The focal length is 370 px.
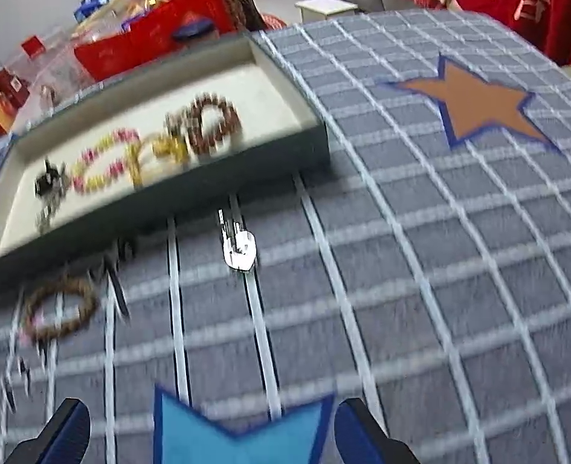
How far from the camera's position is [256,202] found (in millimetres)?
234

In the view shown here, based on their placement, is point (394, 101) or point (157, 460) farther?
point (394, 101)

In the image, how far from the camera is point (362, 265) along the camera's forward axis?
0.631ft

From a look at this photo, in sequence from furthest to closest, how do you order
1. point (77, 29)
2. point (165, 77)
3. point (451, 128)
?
point (77, 29)
point (165, 77)
point (451, 128)

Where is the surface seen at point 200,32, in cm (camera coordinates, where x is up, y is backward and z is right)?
(41.2, -66.4, -14.5)

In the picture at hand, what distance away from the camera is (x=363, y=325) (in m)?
0.171

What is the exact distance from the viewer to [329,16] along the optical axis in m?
1.457

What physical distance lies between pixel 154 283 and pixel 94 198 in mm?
113

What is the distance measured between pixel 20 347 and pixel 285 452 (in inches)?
7.40

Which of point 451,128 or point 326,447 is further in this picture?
point 451,128

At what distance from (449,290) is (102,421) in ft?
0.627

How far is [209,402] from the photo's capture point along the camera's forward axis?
0.516ft

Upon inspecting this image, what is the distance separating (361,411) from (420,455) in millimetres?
60

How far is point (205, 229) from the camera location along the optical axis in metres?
0.227

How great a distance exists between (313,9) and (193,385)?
1752 millimetres

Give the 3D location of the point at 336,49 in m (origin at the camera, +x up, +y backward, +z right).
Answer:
(0.196, -0.362, 0.062)

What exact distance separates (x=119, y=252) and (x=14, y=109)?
9.326 feet

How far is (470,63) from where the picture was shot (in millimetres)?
318

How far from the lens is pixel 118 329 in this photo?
0.624 feet

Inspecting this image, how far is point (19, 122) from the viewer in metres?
2.017

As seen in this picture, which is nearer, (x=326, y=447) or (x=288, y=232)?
(x=326, y=447)

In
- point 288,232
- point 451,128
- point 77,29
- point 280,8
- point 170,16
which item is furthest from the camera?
point 280,8

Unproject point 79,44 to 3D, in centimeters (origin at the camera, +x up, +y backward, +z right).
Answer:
(43.8, -65.1, -41.1)
